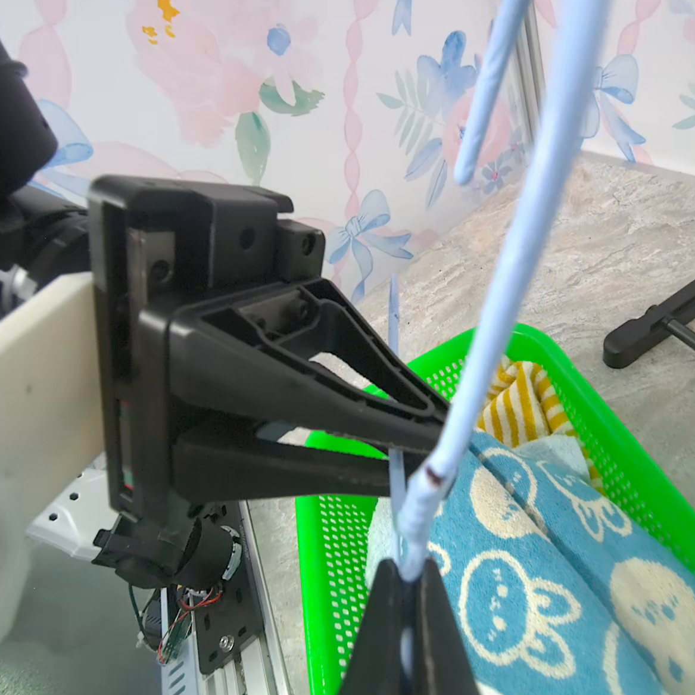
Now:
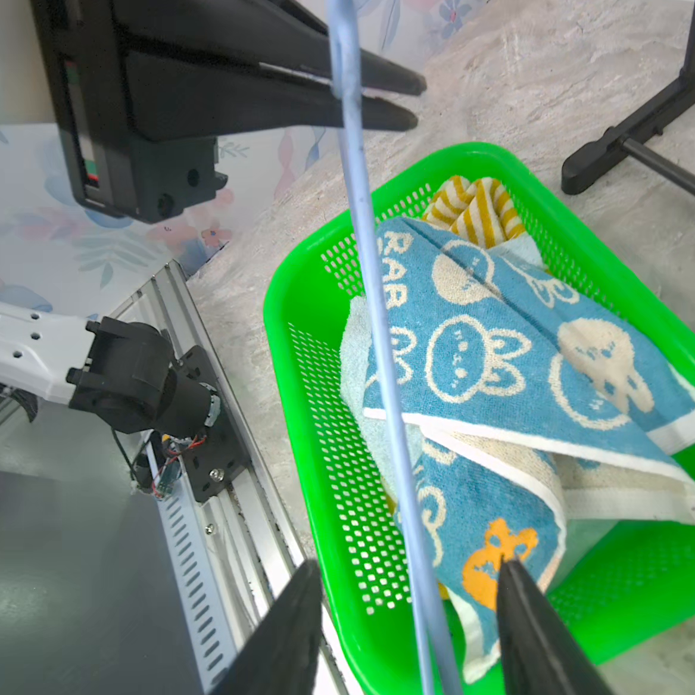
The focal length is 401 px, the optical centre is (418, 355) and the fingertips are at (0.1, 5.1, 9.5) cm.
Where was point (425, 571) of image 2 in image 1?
out of view
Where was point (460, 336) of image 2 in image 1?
[499, 577]
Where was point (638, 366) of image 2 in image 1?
out of view
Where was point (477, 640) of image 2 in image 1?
out of view
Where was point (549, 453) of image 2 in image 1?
out of view
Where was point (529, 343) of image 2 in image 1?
[579, 608]
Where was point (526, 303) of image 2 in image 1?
[573, 539]
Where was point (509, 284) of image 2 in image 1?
[554, 512]
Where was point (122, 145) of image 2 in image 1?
[160, 494]
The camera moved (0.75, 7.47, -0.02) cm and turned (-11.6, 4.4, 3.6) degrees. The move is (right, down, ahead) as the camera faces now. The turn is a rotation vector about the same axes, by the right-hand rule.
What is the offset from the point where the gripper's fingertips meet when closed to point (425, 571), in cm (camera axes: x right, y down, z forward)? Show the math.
Match in image 1: out of view, so can't triangulate
Depth ≈ 10.6 cm
Right of the camera ≈ 0.2 cm
Down from the camera ≈ 5.3 cm
From the fingertips = (right, down, depth) - fingertips = (0.2, 5.3, 10.6) - (0.1, 5.1, 9.5) = (0.1, 0.2, 1.1) cm
Between the fingers? maybe
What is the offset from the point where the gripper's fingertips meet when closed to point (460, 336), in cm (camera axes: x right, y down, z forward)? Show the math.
Match in image 1: (499, 577)
Lens distortion: small, but non-square pixels can throw off triangulation
Depth ≈ 24.1 cm
Right of the camera = (x - centre x) · depth / focal length = (460 - 418) · 24.1 / 401 = 2.5 cm
Down from the camera = (y - centre y) · depth / focal length = (336 - 355) · 24.1 / 401 = -1.1 cm
From the fingertips = (right, down, depth) - fingertips = (2.5, -1.1, 24.1) - (0.1, 5.1, 9.5) = (2.4, -6.2, 14.6) cm
Between the fingers? no
